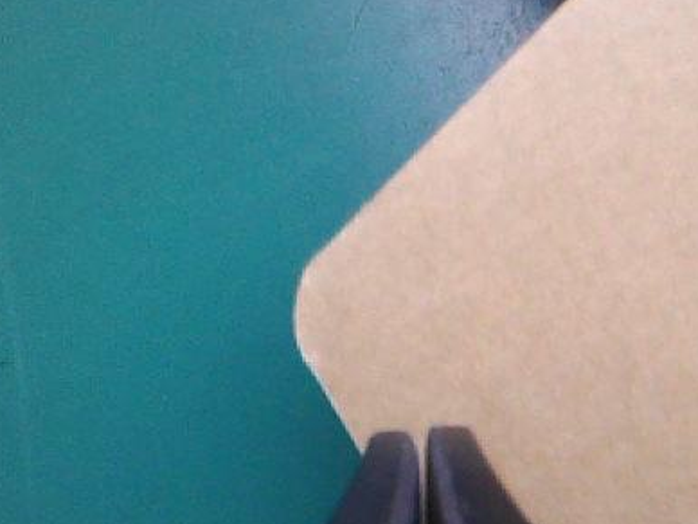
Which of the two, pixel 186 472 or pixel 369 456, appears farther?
pixel 186 472

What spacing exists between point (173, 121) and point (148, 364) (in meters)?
0.08

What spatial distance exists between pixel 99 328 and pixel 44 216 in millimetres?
42

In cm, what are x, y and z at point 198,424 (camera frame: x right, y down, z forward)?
(-4.6, 5.0, 28.1)

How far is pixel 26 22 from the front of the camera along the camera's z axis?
0.30m

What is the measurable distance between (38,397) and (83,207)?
0.206 ft

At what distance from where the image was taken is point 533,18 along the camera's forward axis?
25.8 centimetres

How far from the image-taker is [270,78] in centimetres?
28.0

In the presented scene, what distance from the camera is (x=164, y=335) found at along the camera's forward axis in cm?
28.5

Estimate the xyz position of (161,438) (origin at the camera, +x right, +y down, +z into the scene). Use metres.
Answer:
(-0.058, 0.055, 0.284)

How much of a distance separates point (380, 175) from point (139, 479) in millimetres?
122

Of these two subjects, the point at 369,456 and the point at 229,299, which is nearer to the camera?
the point at 369,456

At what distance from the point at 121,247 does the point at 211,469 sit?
0.08m

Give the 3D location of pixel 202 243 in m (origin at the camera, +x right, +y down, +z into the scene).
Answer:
(-0.046, -0.006, 0.283)

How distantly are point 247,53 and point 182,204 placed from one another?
0.170 ft

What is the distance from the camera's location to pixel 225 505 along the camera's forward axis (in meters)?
0.28

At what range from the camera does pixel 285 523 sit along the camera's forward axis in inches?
10.69

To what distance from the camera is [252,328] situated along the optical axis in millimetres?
278

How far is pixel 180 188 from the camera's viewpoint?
286 mm

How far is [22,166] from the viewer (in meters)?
0.30
